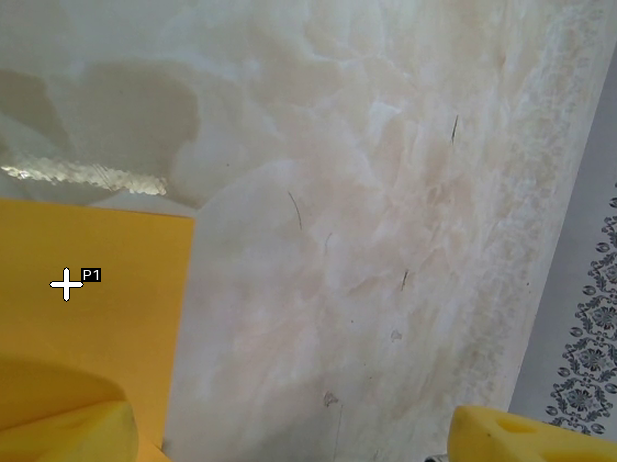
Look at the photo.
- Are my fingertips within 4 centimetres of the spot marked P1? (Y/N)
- N
